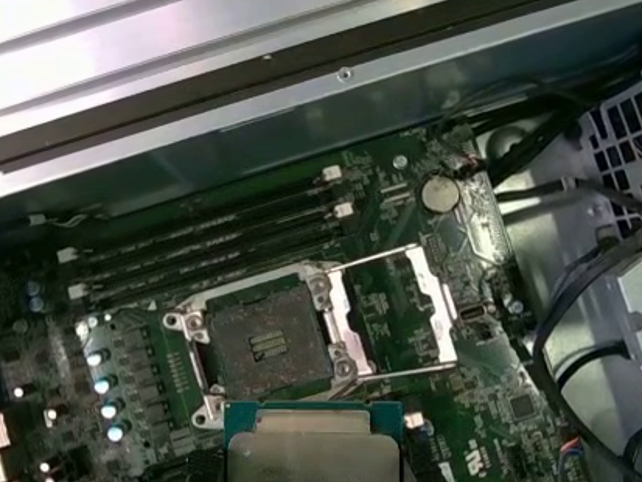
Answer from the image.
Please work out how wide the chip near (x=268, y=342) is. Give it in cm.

5.8 cm.

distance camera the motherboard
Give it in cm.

33.8 cm.

